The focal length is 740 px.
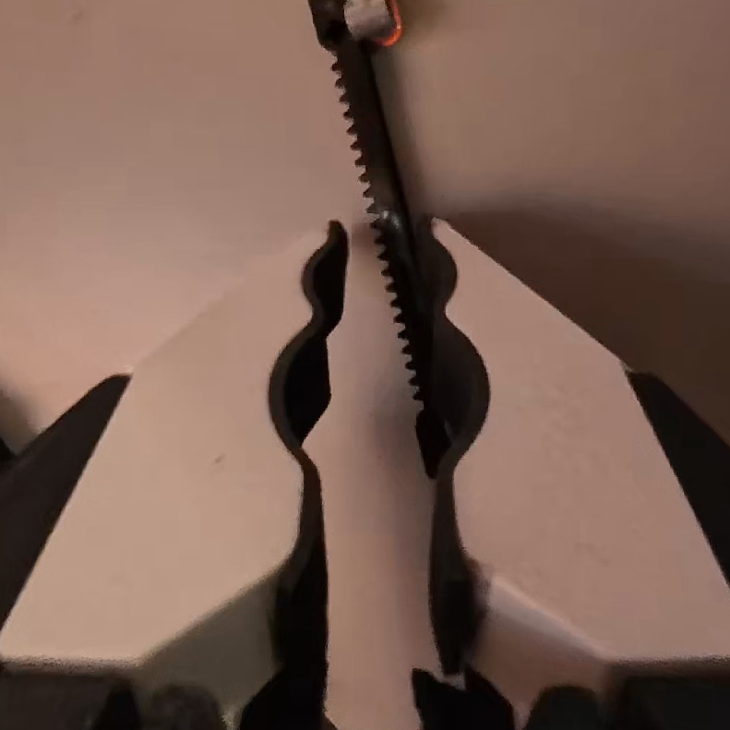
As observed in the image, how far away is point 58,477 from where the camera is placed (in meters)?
0.08

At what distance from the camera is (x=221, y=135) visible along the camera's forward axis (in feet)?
0.53

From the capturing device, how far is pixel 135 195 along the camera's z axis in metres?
0.17

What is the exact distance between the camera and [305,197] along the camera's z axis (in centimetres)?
15.8

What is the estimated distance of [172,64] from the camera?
161mm

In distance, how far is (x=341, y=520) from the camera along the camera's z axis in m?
0.17

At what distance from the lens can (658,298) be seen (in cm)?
14.3

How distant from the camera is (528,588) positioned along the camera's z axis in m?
0.07

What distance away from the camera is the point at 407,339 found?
6.15 inches
